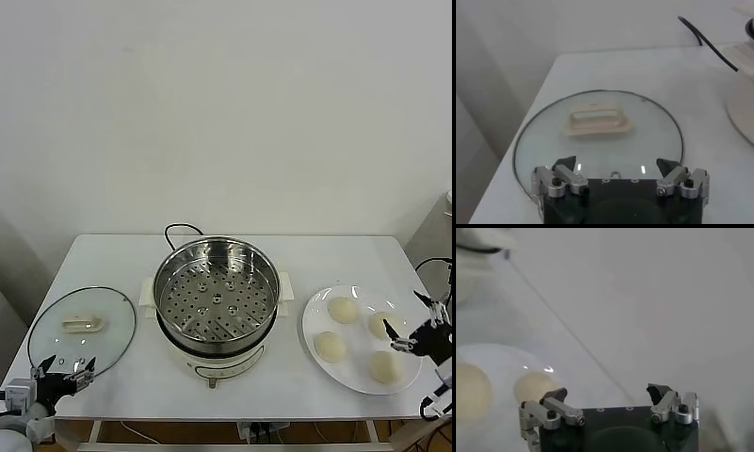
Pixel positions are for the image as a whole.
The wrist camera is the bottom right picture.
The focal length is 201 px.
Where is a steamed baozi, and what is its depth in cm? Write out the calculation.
Position in the image: (457, 391)
Endpoints: (457, 362), (457, 422)
Apparent span = 422 - 362 = 60 px
Physical span ~ 9.0 cm
Distance from the camera = focal length * physical span / apparent span = 201 * 9.0 / 60 = 30.1 cm
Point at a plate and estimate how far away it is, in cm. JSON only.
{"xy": [492, 353], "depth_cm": 37.6}
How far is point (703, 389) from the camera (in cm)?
61.0
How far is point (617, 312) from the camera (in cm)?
62.5
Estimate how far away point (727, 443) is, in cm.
51.1
